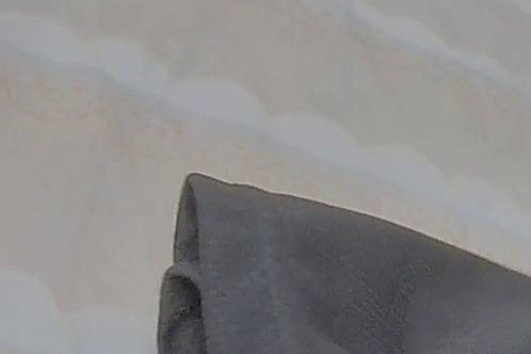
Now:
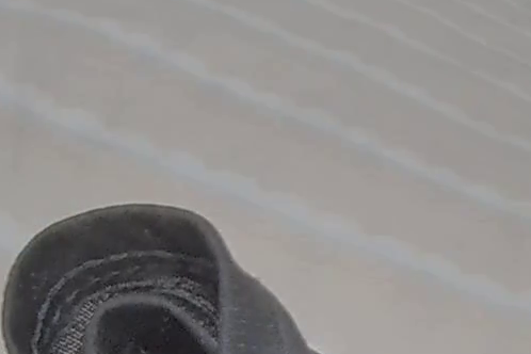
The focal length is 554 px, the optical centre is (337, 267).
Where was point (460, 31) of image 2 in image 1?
out of view
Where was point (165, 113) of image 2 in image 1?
[486, 31]
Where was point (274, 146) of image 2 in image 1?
out of view
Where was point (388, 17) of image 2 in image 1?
out of view
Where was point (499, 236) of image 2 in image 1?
out of view
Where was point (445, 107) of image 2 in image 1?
out of view
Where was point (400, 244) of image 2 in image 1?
out of view
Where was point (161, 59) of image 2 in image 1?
out of view
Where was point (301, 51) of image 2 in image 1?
out of view
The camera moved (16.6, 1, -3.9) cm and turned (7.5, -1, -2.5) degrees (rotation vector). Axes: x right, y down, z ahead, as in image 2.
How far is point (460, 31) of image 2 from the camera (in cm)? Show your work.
Same point in image 1: out of view, so can't triangulate
Estimated depth ~ 49.0 cm
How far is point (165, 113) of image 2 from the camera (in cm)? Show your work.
Same point in image 1: (486, 31)
Lens distortion: too large to triangulate
Estimated depth ~ 28.2 cm
